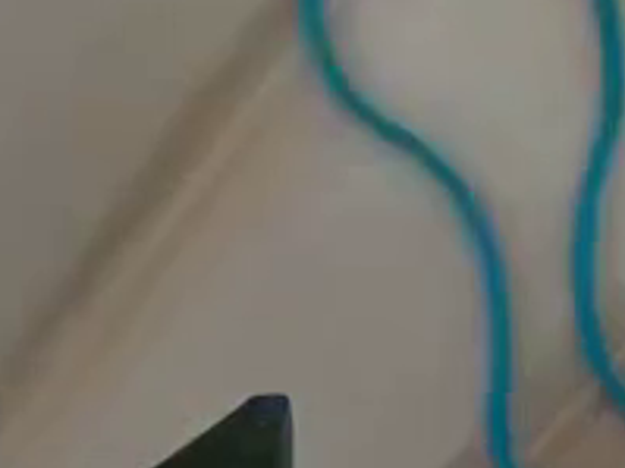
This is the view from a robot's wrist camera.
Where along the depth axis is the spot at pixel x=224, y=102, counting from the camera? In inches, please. 4.9
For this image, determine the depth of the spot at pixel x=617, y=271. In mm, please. 138
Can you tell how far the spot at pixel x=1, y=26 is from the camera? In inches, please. 4.7
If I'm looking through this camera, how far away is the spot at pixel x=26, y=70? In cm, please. 12.1
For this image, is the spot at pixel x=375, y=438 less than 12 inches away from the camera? yes
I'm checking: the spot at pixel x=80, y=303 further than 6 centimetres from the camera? yes
